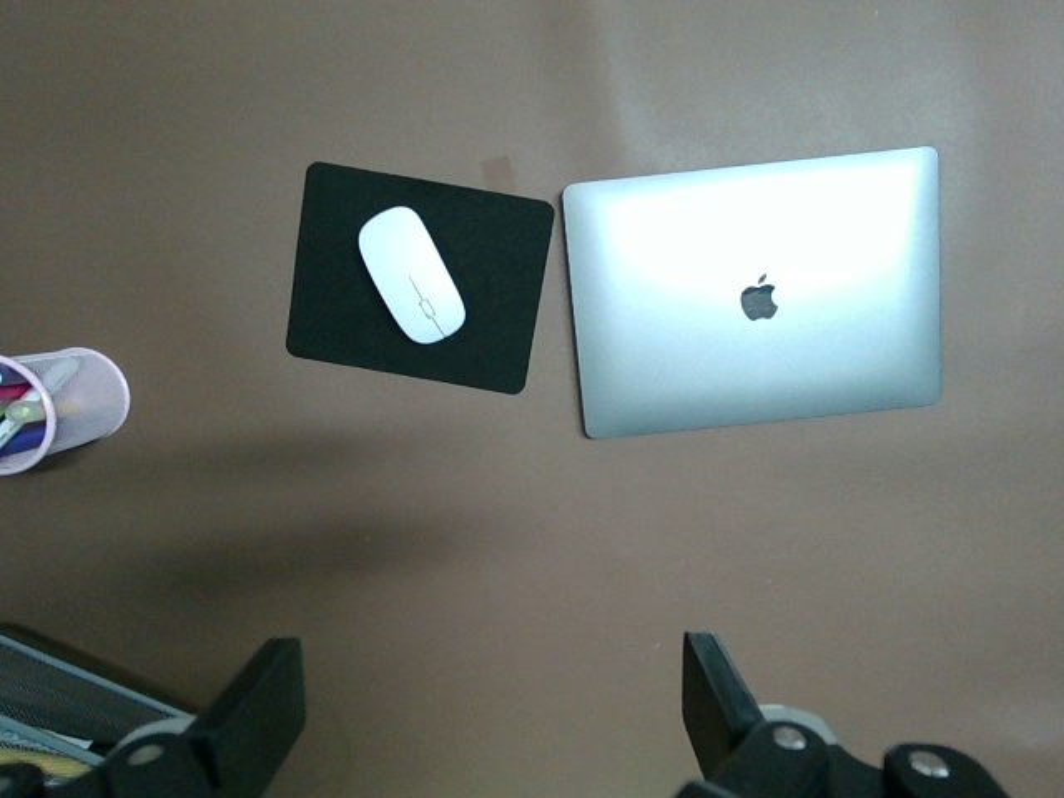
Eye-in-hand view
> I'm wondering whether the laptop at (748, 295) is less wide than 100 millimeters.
No
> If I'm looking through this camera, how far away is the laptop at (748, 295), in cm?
52.6
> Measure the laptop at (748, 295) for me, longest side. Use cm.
29.9
